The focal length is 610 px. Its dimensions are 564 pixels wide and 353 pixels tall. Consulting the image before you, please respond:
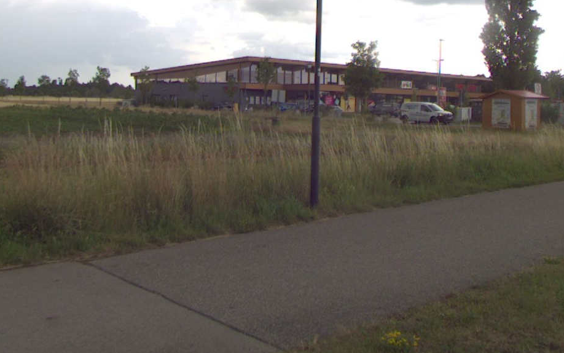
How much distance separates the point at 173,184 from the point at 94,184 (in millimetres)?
970

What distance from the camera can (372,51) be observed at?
2189 inches

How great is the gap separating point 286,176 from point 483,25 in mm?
40303

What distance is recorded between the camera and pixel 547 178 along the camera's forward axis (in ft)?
41.4

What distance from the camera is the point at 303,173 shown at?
8.79 meters

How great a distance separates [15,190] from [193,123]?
30914 millimetres

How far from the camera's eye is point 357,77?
2159 inches

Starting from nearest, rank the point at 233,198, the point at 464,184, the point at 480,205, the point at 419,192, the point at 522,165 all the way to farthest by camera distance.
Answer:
the point at 233,198, the point at 480,205, the point at 419,192, the point at 464,184, the point at 522,165

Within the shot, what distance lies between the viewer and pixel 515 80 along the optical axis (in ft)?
145

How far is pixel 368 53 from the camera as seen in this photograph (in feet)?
180

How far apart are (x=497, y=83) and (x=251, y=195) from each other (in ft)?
134

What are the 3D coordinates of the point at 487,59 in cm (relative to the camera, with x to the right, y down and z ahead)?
(1487, -815, 4463)

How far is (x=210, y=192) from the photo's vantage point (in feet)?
24.7

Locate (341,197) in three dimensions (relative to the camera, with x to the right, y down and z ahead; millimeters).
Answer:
(847, 285, 8959)

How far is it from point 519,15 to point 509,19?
69cm

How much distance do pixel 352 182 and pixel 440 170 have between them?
264 cm

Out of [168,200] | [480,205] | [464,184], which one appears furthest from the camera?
[464,184]

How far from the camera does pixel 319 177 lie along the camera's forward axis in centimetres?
847

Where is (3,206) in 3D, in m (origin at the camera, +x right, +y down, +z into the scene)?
(-3.02, 0.31, 6.54)

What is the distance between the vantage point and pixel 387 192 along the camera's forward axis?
9793 mm

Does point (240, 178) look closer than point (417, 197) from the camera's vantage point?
Yes

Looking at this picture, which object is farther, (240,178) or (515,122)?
(515,122)

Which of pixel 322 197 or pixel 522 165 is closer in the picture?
pixel 322 197
